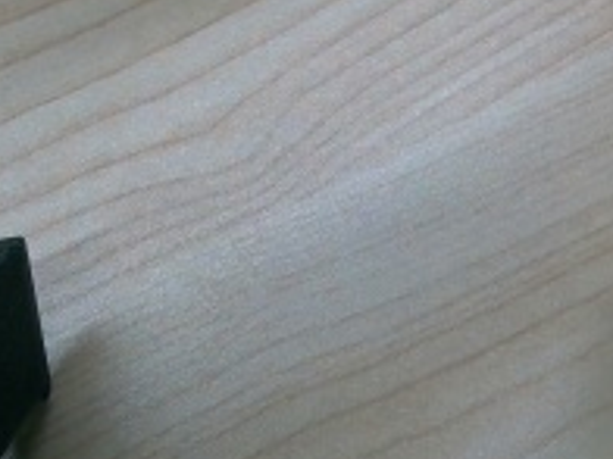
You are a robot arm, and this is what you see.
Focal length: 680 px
The z-distance from the camera to the spot at column 76, row 360 is 10 centimeters.
The Euclidean distance from the spot at column 76, row 360 to the spot at column 501, row 257 measures 7 centimeters.
Comparing how far the spot at column 458, row 39 and the spot at column 439, row 276 are from the camera, the farther is the spot at column 458, row 39.
The Euclidean distance from the spot at column 439, row 276 to the spot at column 311, row 241 measures 2 centimeters.
The distance between the lens and the spot at column 501, row 257 is 10 centimeters.
The estimated depth of the spot at column 451, row 170 from the camera is 11 centimeters.
The distance from the camera to the spot at column 311, row 241 comes out to 11 centimeters.
The estimated depth of the spot at column 304, row 241 from the camera is 11 centimeters.
